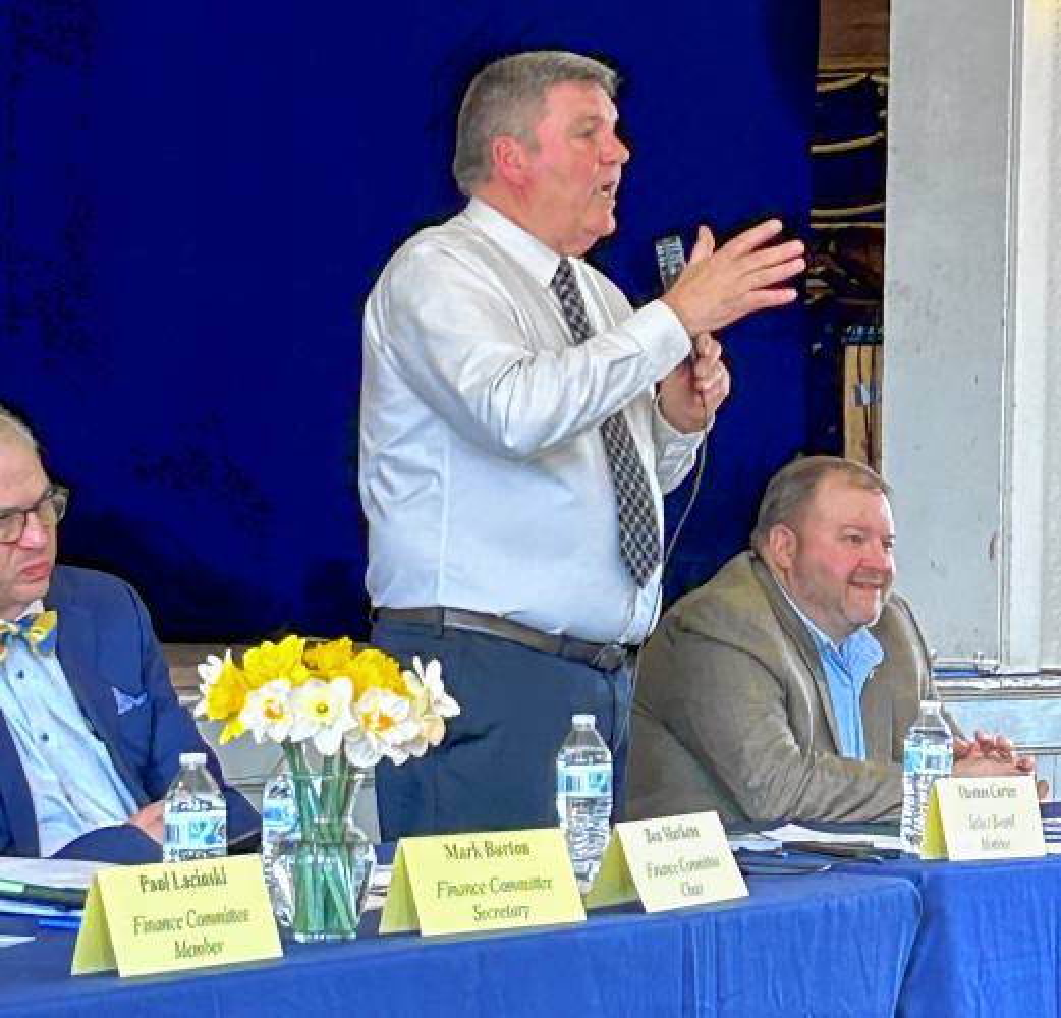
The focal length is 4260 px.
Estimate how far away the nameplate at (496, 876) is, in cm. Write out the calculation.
Opposite edges: (382, 907), (581, 893)
Actual span ≈ 16.3 cm
Span in pixels = sqrt((581 - 382)^2 + (907 - 893)^2) = 199 px
Depth = focal length * actual span / span in pixels = 4260 * 16.3 / 199 = 348.9 cm
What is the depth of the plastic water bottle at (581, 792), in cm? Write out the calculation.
Opposite edges: (585, 713), (585, 893)
Actual span ≈ 18.3 cm
Span in pixels = 893 - 713 = 180 px
Depth = focal length * actual span / span in pixels = 4260 * 18.3 / 180 = 433.1 cm
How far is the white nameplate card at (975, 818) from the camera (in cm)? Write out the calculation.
Opposite edges: (924, 819), (1042, 820)
Actual span ≈ 12.2 cm
Span in pixels = sqrt((1042 - 924)^2 + (820 - 819)^2) = 118 px
Depth = focal length * actual span / span in pixels = 4260 * 12.2 / 118 = 440.4 cm
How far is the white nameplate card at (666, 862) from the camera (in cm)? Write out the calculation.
Opposite edges: (584, 902), (746, 881)
Actual span ≈ 14.5 cm
Span in pixels = sqrt((746 - 584)^2 + (902 - 881)^2) = 163 px
Depth = focal length * actual span / span in pixels = 4260 * 14.5 / 163 = 379.0 cm
